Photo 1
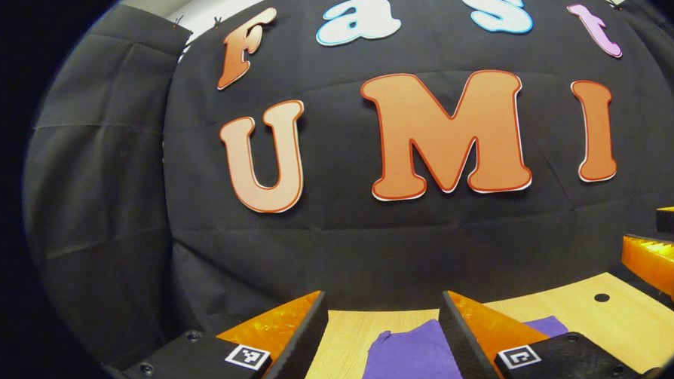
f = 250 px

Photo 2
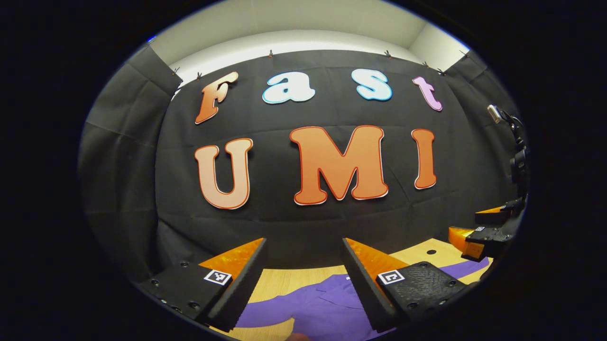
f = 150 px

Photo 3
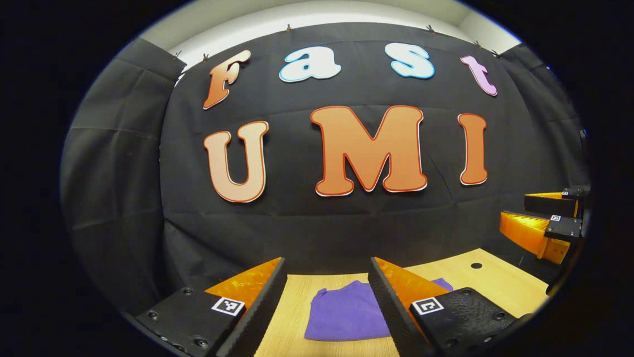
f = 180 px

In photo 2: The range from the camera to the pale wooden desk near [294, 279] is 52.4 cm.
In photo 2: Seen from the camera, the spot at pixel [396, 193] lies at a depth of 52.8 cm.
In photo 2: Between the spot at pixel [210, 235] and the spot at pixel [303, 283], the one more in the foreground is the spot at pixel [303, 283].
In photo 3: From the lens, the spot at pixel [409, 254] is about 56.2 cm away.
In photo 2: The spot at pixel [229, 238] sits 59.1 cm from the camera.
